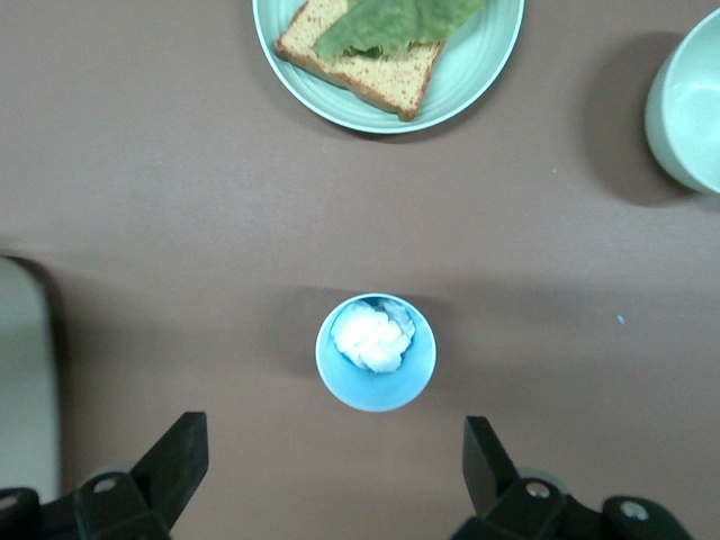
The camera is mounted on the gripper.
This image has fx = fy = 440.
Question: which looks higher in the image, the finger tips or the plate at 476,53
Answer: the plate at 476,53

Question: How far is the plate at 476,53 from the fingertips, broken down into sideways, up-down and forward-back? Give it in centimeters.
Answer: right: 9.7 cm / up: 21.8 cm / forward: 19.1 cm

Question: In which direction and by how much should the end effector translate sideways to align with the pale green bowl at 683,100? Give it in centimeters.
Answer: right: 25.4 cm

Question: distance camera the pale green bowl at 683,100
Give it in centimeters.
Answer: 33.0 cm

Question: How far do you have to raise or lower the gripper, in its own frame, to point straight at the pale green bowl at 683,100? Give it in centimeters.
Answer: up: 18.0 cm

